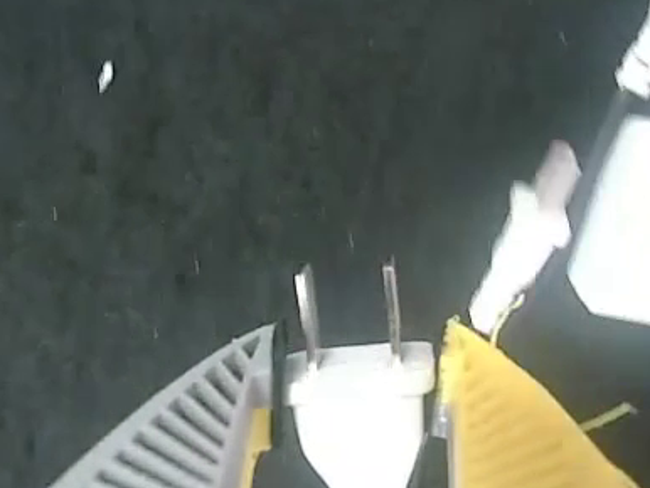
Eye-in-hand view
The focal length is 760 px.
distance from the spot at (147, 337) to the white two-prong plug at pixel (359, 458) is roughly 10.4 cm
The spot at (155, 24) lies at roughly 19.2 cm from the camera.
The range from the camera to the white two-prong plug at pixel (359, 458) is 12.8 cm.
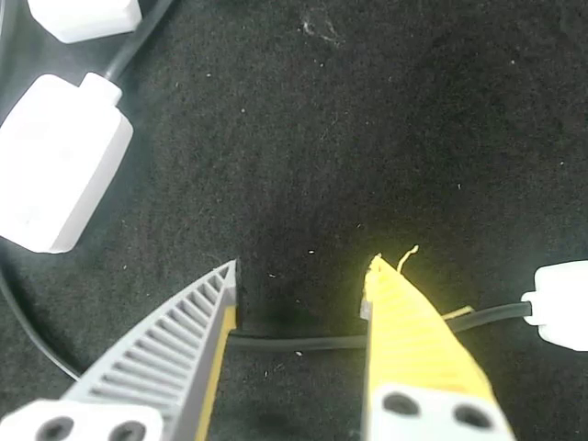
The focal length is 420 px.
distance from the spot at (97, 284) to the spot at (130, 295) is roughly 1.2 cm
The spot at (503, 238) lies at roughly 15.8 cm from the camera.
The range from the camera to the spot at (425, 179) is 15.7 cm.
